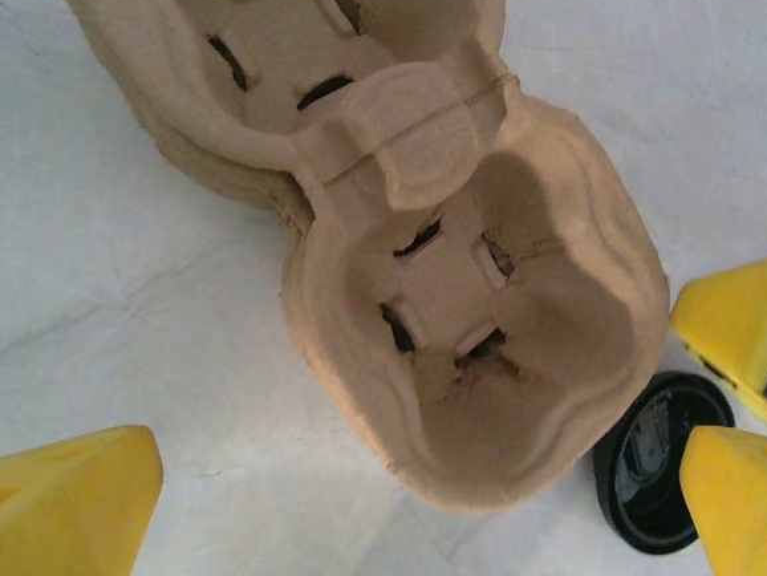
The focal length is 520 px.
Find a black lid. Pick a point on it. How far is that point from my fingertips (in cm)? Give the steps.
Where the fingertips would meet: at (421, 456), depth ≈ 9.3 cm
Black lid: at (638, 455), depth ≈ 26.6 cm
Forward = object depth − fingertip depth = 26.6 − 9.3 = 17.3 cm
Right of the fingertips ≈ 11.3 cm
Down from the fingertips ≈ 6.6 cm
Distance = √(forward² + right² + down²) = √(17.3² + 11.3² + 6.6²) = 21.7 cm
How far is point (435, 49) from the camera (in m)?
0.160
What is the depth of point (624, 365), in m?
0.166
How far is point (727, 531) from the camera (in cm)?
8.1
